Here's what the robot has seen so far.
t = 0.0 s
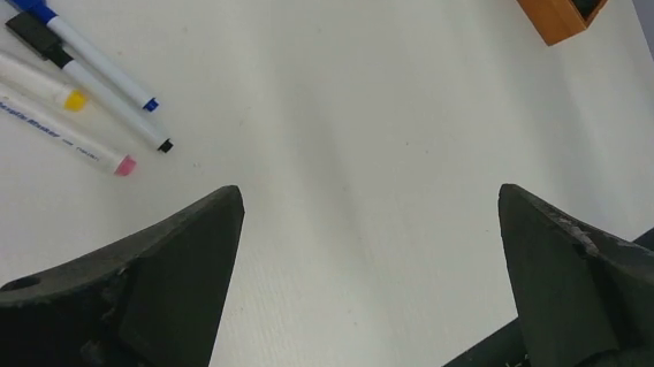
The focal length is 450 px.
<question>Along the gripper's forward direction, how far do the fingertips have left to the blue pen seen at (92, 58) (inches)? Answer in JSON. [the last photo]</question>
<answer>{"answer_in": 4.6}</answer>
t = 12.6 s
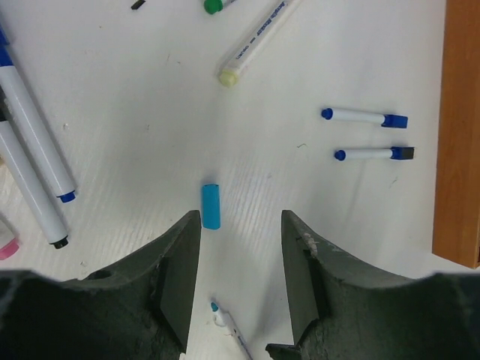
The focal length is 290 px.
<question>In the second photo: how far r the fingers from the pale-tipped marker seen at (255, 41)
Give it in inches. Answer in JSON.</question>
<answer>{"answer_in": 4.8}</answer>
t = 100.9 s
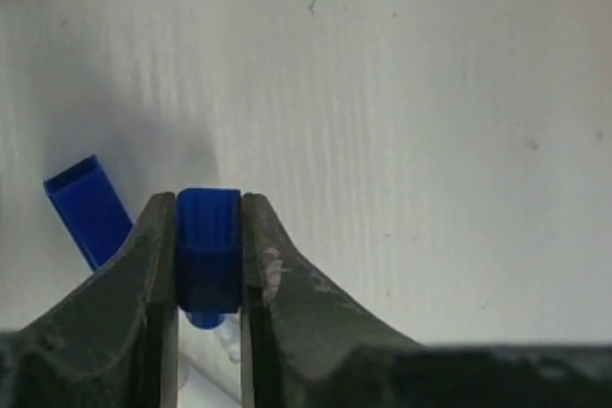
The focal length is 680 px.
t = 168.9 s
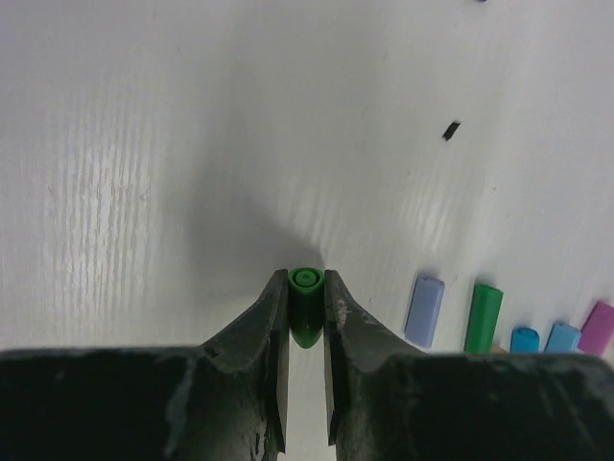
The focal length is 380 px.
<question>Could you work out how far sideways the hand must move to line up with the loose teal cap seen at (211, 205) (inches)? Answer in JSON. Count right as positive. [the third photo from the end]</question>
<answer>{"right_in": -0.8}</answer>
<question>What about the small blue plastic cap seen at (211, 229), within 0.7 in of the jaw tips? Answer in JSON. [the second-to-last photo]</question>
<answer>{"answer": false}</answer>
